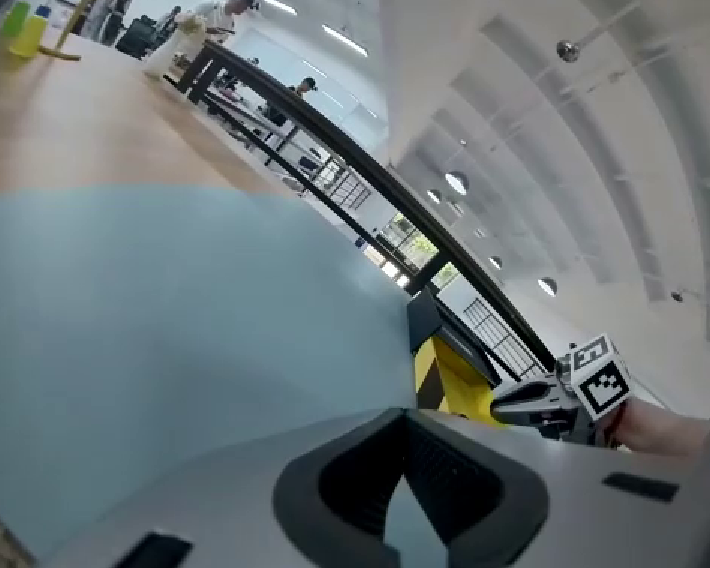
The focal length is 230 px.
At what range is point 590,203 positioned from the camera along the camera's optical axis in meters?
2.517

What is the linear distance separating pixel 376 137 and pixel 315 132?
4.683 m

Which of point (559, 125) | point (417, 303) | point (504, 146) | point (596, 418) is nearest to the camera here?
point (596, 418)

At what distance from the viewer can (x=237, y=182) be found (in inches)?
18.34

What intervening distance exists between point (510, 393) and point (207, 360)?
36.6cm

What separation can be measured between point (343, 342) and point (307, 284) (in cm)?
11.1

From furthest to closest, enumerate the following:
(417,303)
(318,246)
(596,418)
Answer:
(417,303) → (318,246) → (596,418)

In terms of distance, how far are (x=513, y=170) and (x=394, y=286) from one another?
4877mm

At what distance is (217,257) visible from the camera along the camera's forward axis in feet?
0.826

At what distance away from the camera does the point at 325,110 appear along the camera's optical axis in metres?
4.254

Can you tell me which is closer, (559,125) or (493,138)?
(559,125)

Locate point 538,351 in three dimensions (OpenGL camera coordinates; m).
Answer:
(0.874, -0.320, -0.831)

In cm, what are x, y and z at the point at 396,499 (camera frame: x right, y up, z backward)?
(2.6, -18.4, -14.2)

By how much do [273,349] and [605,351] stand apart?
363mm

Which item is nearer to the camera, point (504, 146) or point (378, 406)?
point (378, 406)

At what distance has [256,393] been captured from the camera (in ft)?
0.526

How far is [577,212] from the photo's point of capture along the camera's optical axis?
2.937 meters

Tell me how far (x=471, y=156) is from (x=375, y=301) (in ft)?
17.893

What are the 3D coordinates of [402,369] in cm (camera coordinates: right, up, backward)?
(7.1, -13.4, -33.2)

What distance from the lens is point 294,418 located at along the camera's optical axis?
16.2 cm

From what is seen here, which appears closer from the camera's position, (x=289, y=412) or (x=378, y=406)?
(x=289, y=412)

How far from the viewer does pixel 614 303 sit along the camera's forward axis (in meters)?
2.762

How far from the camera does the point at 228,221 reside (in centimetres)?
32.6
